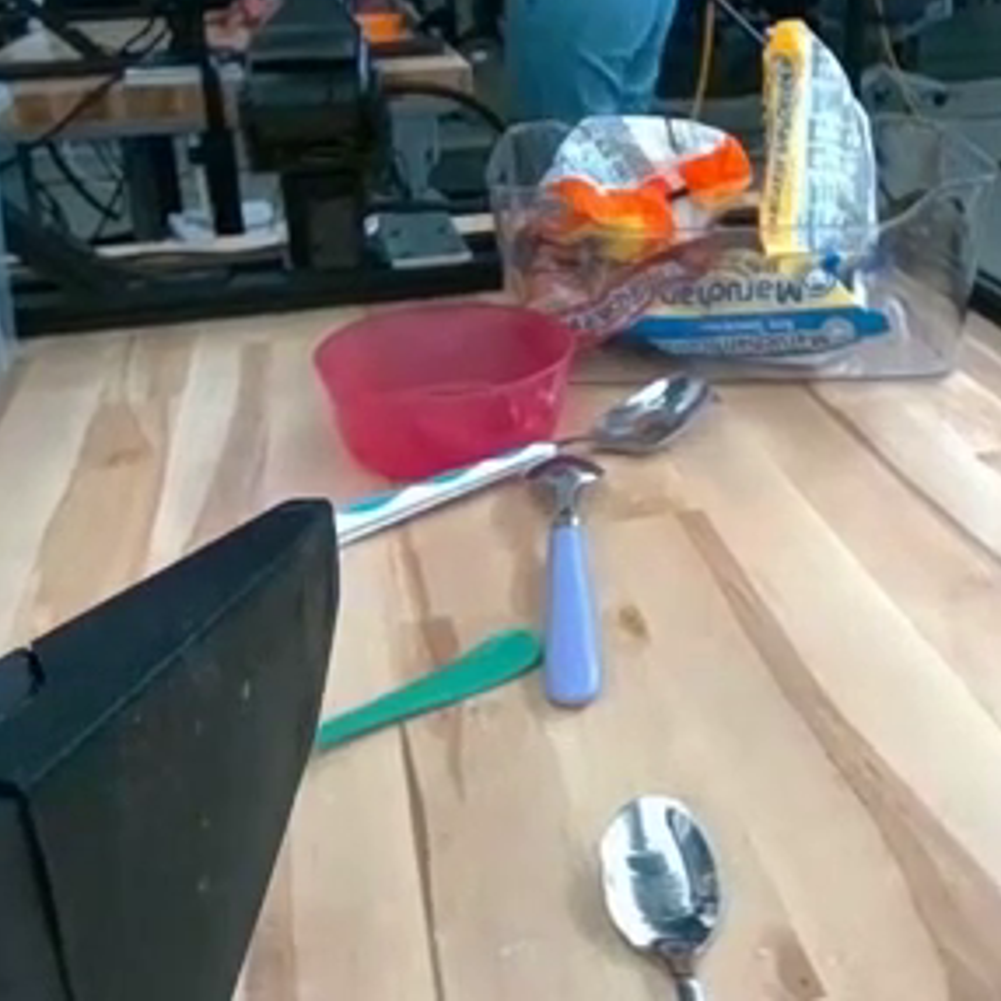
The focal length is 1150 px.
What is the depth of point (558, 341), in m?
0.541
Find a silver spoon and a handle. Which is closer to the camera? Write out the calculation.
Silver spoon: at (659, 873), depth ≈ 28.2 cm
Handle: at (575, 649), depth ≈ 37.6 cm
Compare the depths: 28.2 < 37.6
Answer: silver spoon
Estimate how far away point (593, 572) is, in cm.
43.2
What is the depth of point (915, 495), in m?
0.478
